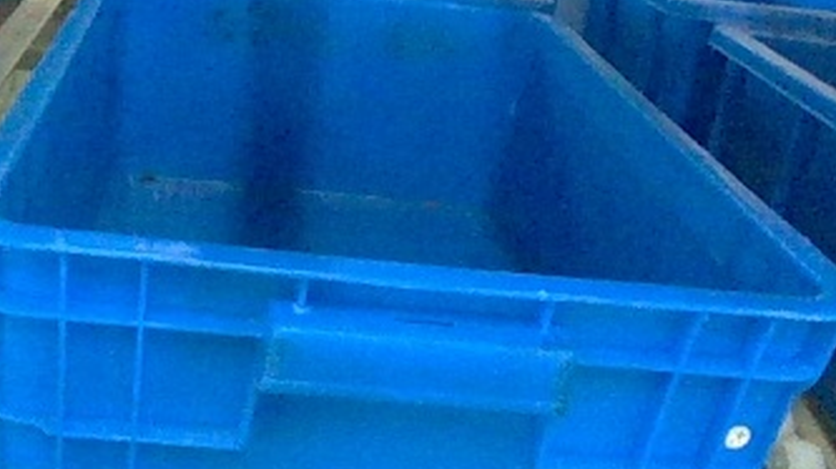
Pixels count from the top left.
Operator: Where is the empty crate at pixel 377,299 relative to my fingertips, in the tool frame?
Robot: 2.2 centimetres right, 12.0 centimetres down and 19.9 centimetres forward
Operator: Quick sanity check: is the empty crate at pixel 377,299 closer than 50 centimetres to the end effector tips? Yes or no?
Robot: yes
